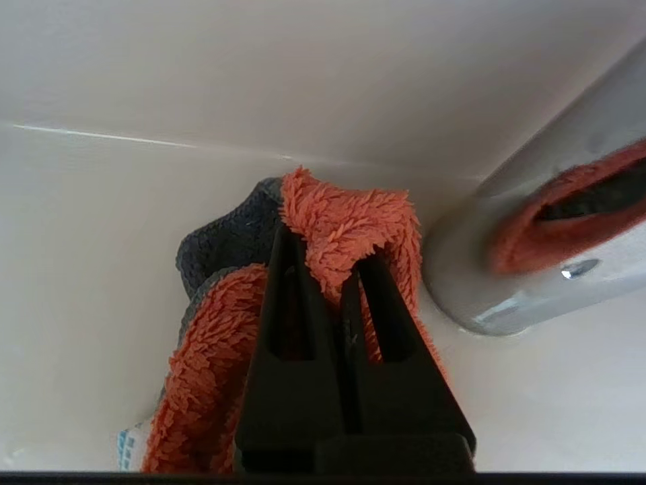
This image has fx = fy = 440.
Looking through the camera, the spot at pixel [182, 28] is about 137 mm away.
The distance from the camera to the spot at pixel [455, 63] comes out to 158 mm.
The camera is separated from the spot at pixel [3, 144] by 162 mm.
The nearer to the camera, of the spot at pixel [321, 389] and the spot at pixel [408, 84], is the spot at pixel [321, 389].
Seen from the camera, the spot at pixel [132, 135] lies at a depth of 173 mm.
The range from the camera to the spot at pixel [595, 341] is 190 mm.
